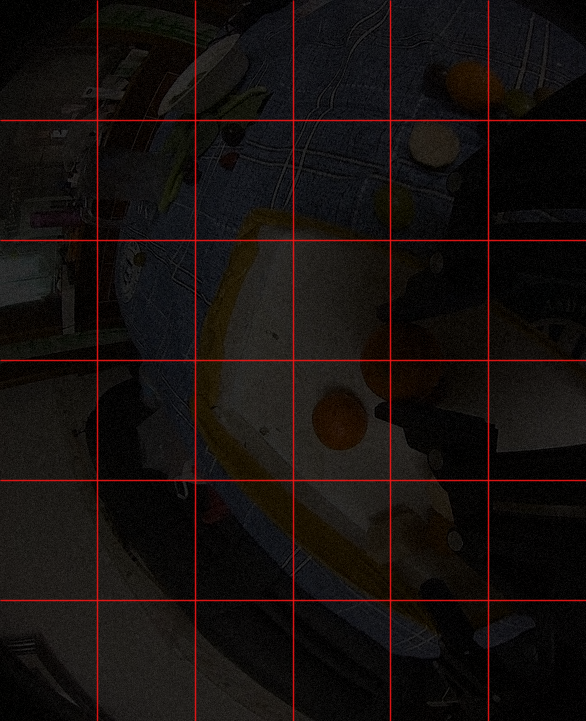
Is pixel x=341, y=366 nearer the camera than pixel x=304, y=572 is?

Yes

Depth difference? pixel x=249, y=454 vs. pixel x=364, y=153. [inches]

About 3.1 inches

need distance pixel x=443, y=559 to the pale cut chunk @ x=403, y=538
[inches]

About 2.2 inches

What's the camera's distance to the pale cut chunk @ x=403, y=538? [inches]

About 5.5 inches

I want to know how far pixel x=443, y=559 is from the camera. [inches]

About 5.9 inches

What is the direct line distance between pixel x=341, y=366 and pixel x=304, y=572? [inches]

About 8.7 inches

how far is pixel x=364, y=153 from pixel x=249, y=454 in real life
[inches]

About 9.7 inches

